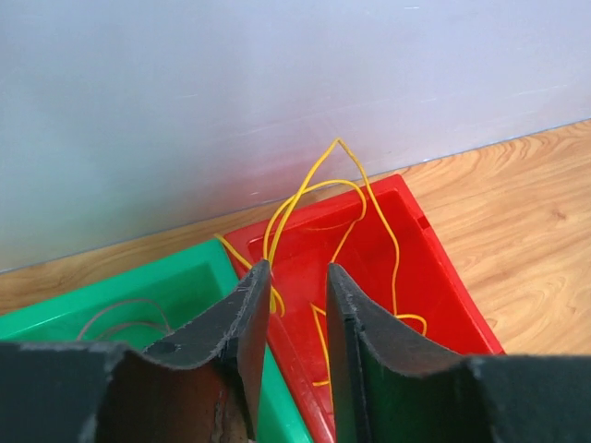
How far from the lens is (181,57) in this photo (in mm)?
139

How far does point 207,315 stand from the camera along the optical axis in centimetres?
9.5

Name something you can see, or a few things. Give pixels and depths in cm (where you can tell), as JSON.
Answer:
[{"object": "green bin", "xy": [179, 281], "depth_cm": 20.0}, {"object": "red bin", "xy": [442, 286], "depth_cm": 23.6}, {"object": "thin grey strand", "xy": [138, 300]}]

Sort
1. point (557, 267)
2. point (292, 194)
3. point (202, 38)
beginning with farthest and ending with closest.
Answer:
point (557, 267), point (292, 194), point (202, 38)

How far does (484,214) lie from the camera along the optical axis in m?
0.359

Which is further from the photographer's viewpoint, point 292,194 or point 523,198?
point 523,198

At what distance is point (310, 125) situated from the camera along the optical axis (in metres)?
0.220

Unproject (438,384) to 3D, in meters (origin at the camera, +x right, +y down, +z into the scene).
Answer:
(0.015, 0.017, 0.041)

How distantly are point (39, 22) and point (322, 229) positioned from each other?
174 mm

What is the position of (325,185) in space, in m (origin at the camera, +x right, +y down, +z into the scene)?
(0.023, -0.028, 0.306)

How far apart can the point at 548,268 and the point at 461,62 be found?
0.770ft

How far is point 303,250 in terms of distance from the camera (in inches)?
11.11

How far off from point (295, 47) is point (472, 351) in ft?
0.632

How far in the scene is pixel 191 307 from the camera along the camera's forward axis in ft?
0.789

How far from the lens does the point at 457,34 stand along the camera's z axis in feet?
0.628

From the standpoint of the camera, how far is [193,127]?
18.0cm

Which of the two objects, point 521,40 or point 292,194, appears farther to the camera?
point 292,194
